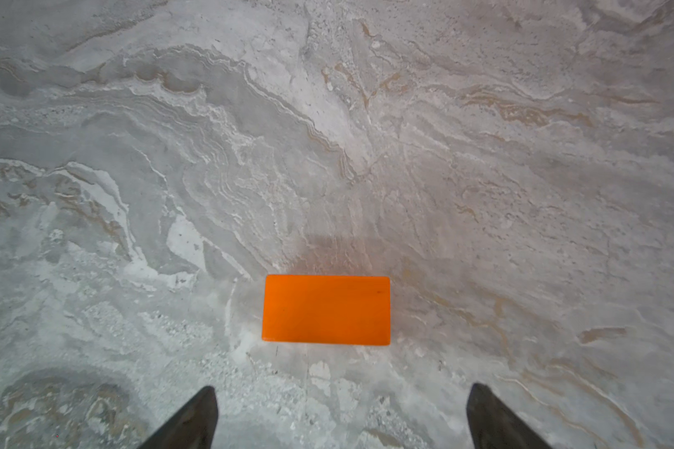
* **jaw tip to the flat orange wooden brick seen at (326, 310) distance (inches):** 1.6
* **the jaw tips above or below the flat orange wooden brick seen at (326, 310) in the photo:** below
